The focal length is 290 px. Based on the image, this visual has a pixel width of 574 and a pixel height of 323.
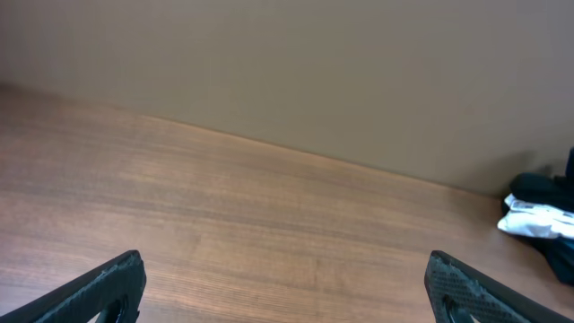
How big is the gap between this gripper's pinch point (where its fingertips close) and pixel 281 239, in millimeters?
338

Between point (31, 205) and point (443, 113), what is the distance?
0.687 metres

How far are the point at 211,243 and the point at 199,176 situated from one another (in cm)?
14.2

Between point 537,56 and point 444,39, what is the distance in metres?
0.173

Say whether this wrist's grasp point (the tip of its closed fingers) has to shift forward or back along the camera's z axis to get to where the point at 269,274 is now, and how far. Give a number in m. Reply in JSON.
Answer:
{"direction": "forward", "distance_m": 0.275}

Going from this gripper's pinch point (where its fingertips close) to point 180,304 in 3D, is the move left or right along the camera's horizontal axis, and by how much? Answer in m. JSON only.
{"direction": "left", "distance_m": 0.114}

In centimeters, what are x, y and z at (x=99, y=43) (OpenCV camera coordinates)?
(-34.1, -21.5, 52.1)

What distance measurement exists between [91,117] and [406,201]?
0.638m

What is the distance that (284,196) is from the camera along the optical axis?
0.505 m

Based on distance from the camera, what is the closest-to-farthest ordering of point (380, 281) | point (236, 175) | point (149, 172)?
point (380, 281) < point (149, 172) < point (236, 175)

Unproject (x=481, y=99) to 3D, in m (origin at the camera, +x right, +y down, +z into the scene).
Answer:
(0.374, -0.122, 0.558)

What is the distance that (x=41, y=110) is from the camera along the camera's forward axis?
1.726 ft

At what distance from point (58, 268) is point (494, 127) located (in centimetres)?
75.4

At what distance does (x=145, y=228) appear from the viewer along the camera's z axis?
380 mm

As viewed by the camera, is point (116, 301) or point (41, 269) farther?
point (41, 269)

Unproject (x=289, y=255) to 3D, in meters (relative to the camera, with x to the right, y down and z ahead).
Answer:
(0.002, 0.129, 0.404)

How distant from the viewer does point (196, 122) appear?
1.999 ft

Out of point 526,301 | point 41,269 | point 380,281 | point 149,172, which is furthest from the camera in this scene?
point 149,172

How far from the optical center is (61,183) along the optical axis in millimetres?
404

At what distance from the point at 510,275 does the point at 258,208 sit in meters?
0.439

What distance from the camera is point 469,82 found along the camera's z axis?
539 millimetres

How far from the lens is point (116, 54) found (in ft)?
1.745

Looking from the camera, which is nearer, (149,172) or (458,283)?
(458,283)

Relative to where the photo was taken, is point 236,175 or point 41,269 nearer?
point 41,269

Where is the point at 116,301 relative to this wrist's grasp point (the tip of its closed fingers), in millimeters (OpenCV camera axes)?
(-47, 5, -14)

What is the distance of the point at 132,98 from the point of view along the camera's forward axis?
1.911 ft

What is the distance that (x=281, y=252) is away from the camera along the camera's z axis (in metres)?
0.405
